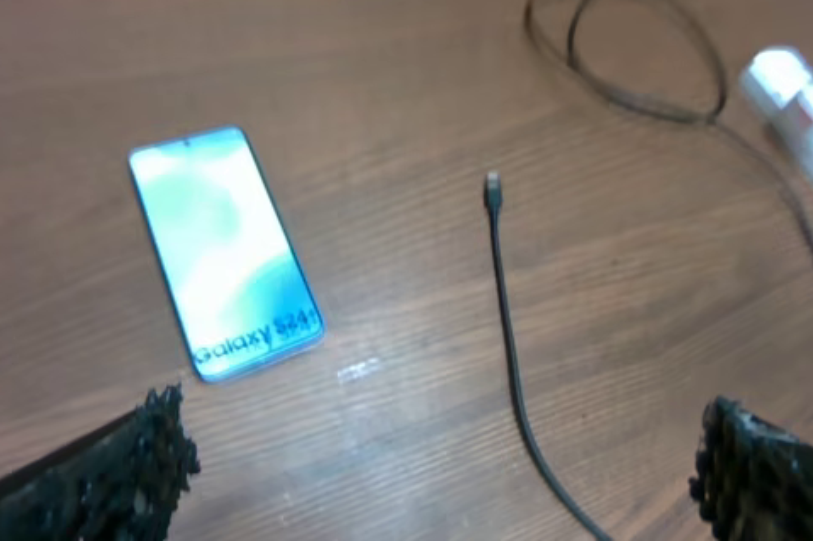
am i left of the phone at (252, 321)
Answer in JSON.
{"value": false}
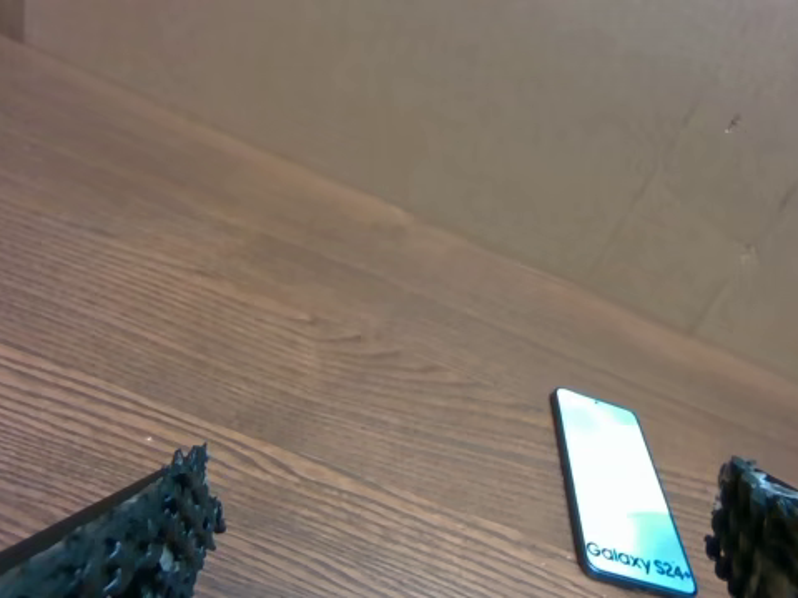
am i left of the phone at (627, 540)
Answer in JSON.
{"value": true}
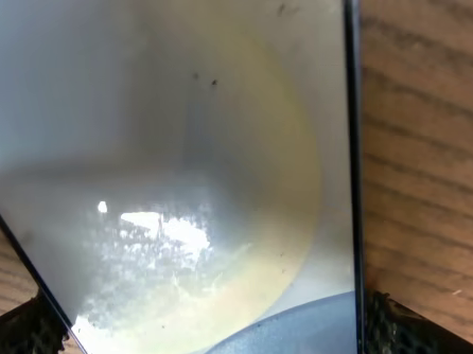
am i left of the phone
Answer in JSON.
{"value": false}
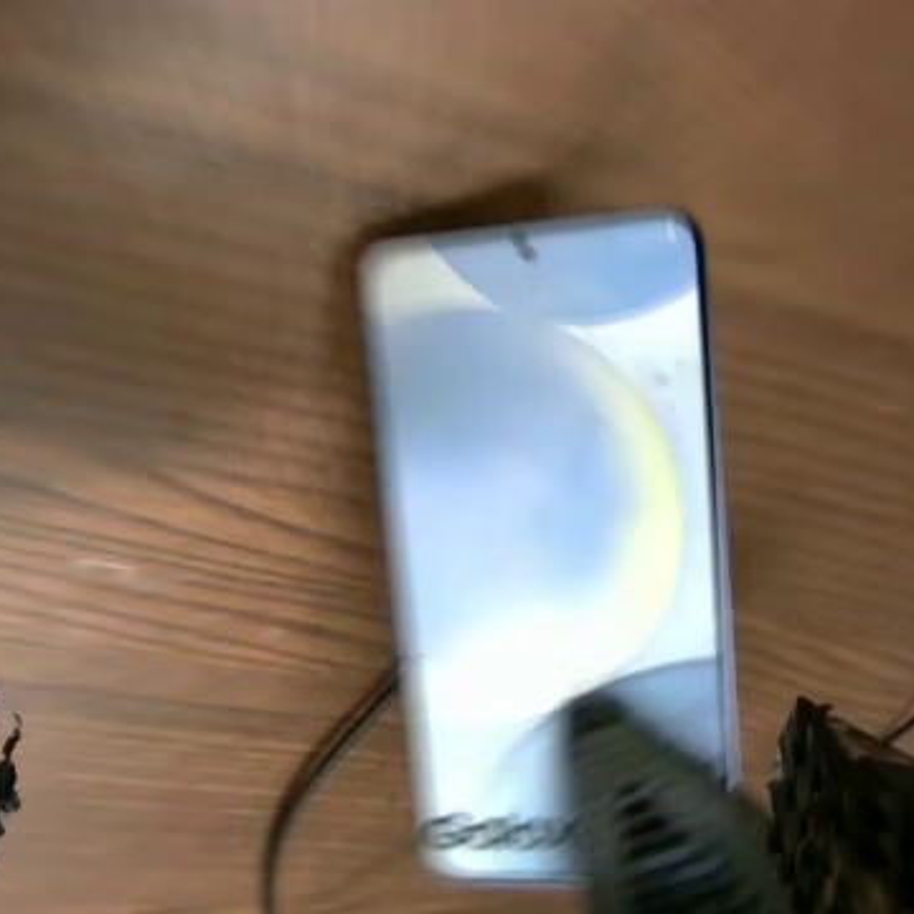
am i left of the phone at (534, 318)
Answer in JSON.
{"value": true}
